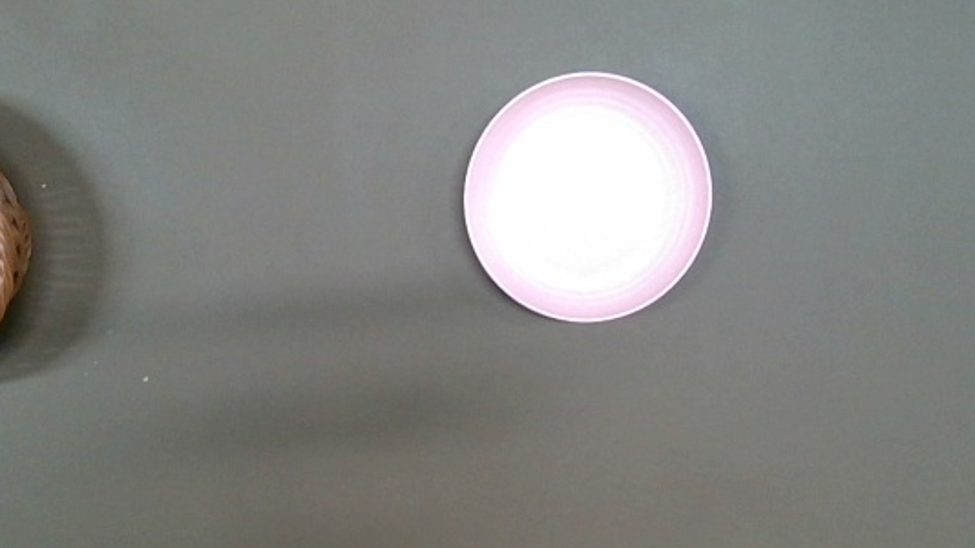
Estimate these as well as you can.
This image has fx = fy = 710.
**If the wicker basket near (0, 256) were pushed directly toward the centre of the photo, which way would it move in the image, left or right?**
right

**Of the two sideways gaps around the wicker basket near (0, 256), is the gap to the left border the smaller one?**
yes

